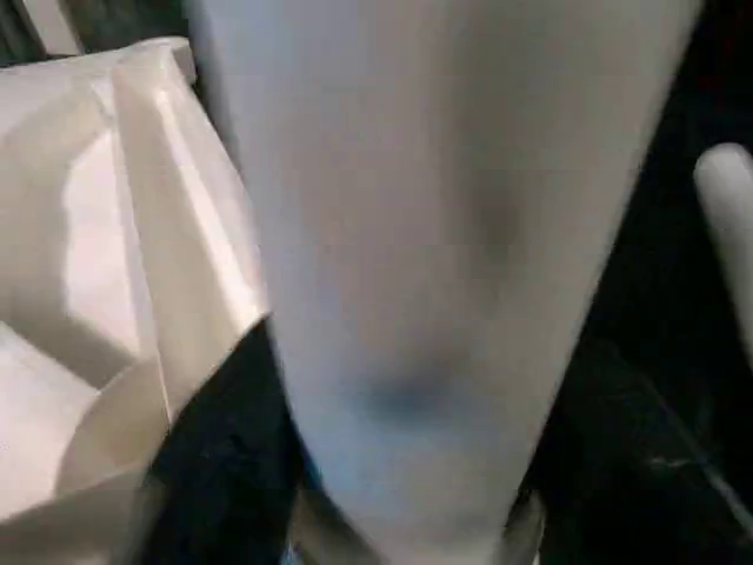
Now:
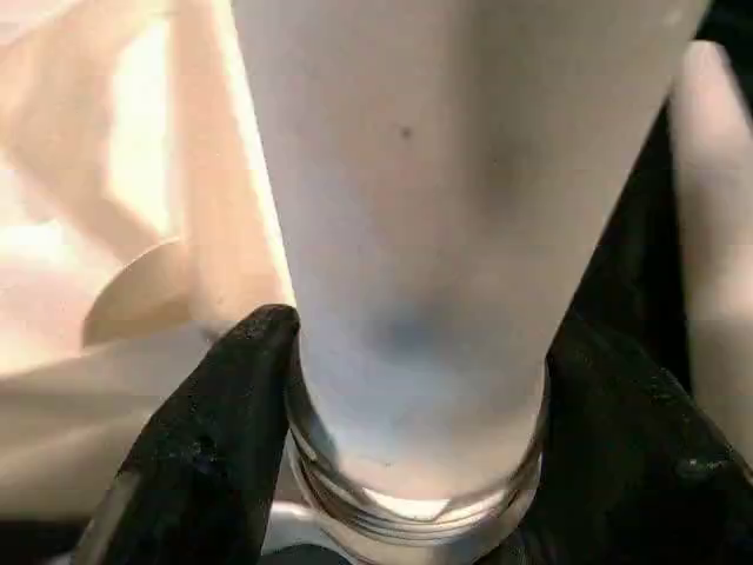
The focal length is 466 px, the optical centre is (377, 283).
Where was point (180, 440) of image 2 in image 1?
on the gripper
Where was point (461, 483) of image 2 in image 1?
out of view
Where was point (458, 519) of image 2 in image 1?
out of view
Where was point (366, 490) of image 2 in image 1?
out of view
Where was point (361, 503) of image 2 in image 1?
out of view
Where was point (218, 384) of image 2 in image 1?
on the gripper
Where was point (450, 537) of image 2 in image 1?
out of view
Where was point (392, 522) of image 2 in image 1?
out of view
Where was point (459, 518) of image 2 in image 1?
out of view
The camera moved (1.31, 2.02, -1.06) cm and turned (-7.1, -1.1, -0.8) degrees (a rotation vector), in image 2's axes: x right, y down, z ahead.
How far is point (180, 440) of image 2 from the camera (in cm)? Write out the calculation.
Match in image 1: it moves with the camera, so can't triangulate
Estimated depth ≈ 6.2 cm
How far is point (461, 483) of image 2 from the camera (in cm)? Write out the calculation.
Match in image 1: out of view, so can't triangulate
Estimated depth ≈ 8.2 cm
